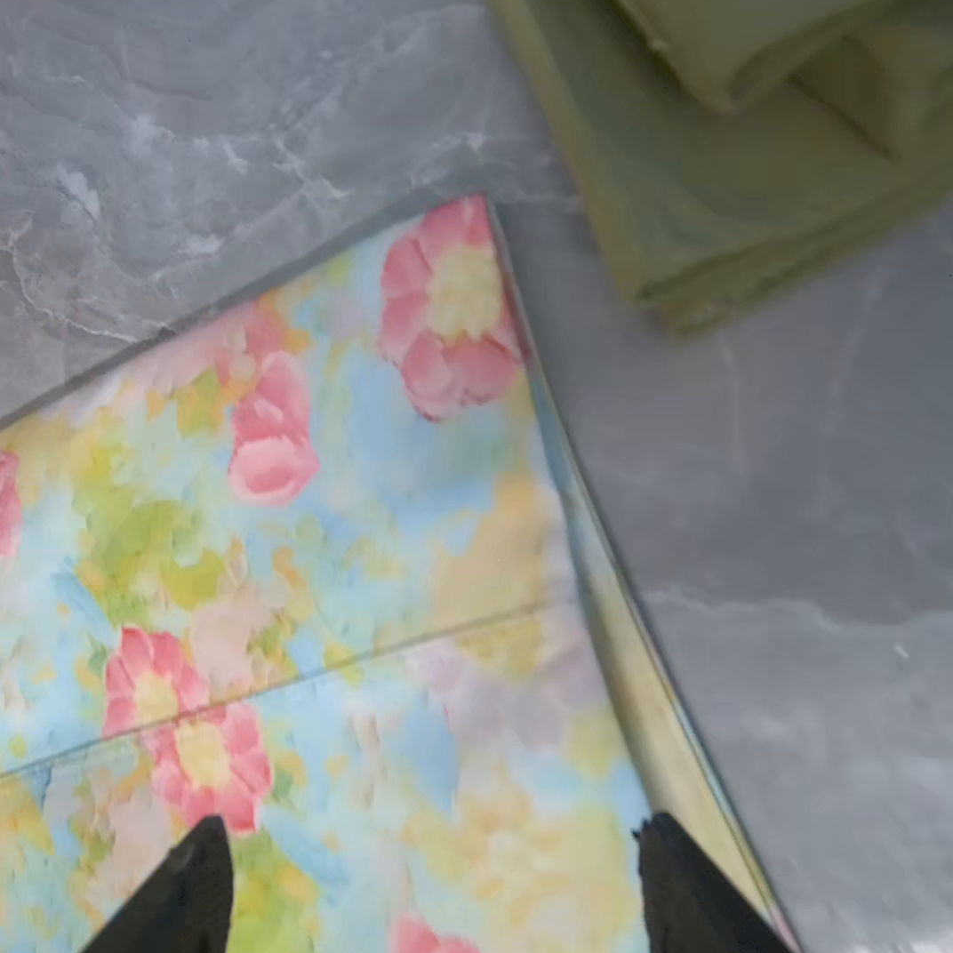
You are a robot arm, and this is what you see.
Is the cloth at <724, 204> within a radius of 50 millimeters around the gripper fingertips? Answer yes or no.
no
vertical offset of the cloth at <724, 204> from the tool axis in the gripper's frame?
84 millimeters up
